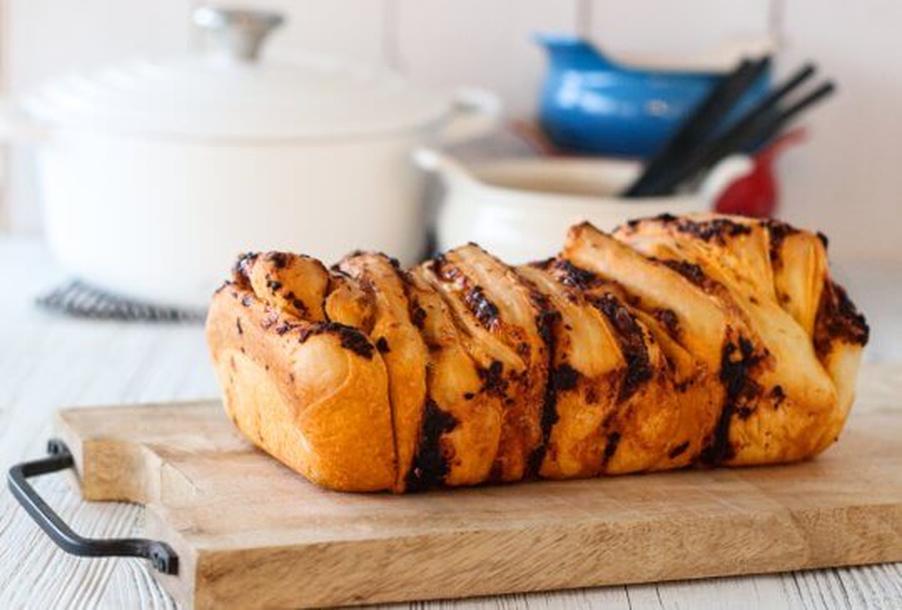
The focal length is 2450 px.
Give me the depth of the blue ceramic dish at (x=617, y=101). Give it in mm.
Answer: 1525 millimetres
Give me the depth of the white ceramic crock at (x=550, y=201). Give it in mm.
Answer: 1335 millimetres
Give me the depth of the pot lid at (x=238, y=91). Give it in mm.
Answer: 1369 millimetres
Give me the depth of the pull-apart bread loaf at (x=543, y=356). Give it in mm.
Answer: 1001 millimetres
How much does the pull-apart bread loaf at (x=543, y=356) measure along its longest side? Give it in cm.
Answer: 26.8 centimetres
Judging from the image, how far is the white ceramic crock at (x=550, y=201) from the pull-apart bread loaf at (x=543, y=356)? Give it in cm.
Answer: 34.3 centimetres
